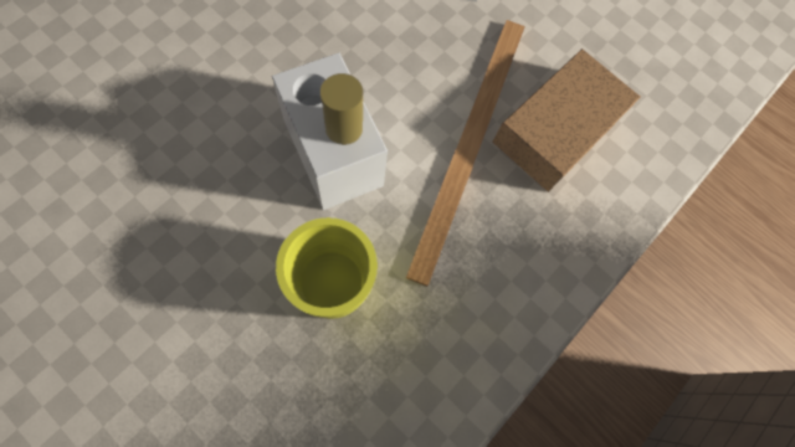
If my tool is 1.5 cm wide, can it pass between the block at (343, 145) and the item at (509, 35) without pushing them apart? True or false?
true
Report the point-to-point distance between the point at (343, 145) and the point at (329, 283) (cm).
7.6
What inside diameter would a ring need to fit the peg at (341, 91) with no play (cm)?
1.9
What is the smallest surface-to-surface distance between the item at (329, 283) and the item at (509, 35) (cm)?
2.0
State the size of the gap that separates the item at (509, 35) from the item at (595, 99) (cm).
0.6
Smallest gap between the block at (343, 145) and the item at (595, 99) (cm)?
7.2
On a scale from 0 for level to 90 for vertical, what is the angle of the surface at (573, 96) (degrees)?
0
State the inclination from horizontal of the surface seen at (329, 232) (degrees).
86
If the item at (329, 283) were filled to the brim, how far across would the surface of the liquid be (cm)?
4.0
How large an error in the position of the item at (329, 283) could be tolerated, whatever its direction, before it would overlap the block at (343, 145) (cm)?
1.9
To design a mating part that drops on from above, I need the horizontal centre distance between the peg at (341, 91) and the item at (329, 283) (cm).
6.9
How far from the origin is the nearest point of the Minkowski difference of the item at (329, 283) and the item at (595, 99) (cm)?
10.6
